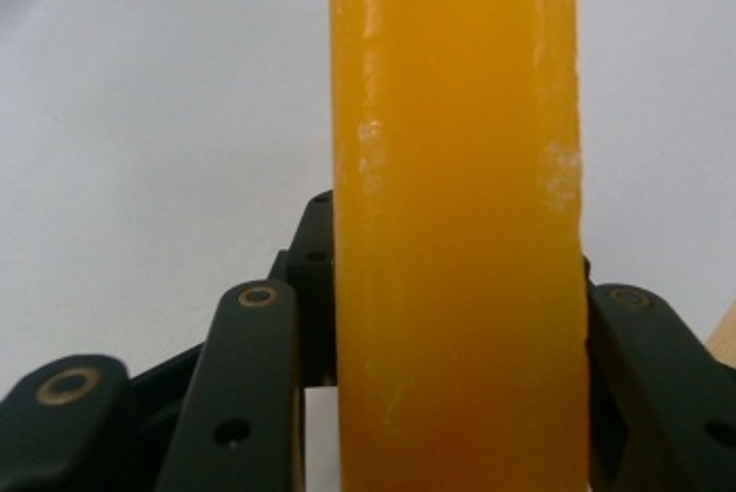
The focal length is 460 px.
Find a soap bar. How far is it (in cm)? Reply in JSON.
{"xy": [460, 298], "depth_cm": 6.9}
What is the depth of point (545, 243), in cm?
7.0
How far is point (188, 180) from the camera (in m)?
0.149
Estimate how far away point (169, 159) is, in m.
0.149
